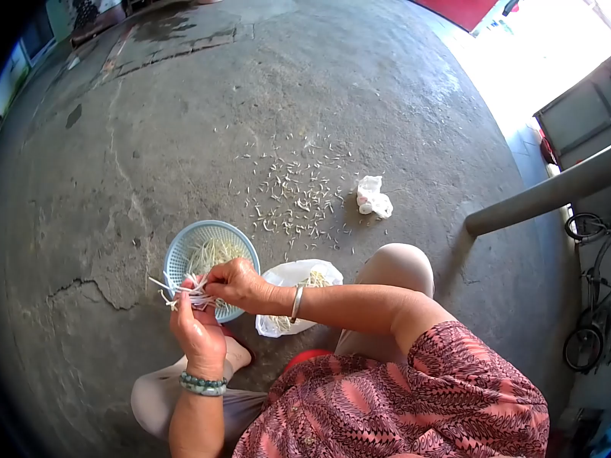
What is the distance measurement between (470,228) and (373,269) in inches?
32.57

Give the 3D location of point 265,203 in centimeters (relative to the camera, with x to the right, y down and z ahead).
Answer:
(-13.9, -8.9, 80.0)

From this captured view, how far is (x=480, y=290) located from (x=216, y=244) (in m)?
1.179

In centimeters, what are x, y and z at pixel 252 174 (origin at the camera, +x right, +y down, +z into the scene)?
(-19.4, -19.6, 82.3)

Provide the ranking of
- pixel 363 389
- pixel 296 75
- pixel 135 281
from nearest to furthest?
pixel 363 389 → pixel 135 281 → pixel 296 75

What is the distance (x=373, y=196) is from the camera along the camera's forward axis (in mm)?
824

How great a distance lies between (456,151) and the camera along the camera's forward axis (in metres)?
1.072

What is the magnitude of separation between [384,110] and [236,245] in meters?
0.944

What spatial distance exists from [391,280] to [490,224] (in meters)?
0.831

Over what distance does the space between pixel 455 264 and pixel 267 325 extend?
827 mm

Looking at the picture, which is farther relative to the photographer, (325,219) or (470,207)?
(470,207)

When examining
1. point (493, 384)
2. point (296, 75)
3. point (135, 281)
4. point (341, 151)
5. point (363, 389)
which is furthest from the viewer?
point (296, 75)

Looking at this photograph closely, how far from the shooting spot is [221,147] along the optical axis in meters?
0.835

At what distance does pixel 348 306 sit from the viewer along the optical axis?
30.7cm

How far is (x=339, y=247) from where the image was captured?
801 millimetres

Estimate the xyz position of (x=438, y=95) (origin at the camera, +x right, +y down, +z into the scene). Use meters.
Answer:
(0.856, -0.891, 1.182)

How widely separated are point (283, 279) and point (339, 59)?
1.236m

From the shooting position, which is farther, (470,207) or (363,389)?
(470,207)

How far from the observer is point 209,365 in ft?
0.871

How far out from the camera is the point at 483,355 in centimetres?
16.9

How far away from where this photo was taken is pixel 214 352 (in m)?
0.281

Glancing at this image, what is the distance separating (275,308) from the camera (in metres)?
0.318

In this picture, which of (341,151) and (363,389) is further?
(341,151)
